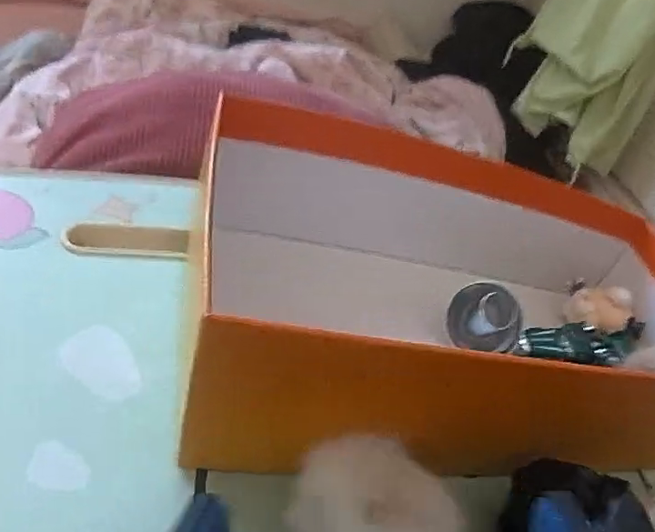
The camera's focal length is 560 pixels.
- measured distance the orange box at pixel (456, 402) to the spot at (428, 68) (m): 1.18
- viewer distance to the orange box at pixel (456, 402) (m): 0.15
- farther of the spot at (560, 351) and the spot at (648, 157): spot at (648, 157)
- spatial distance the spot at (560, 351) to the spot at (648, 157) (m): 0.98
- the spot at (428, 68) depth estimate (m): 1.21
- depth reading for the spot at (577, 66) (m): 0.96
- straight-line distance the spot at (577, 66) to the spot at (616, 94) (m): 0.09
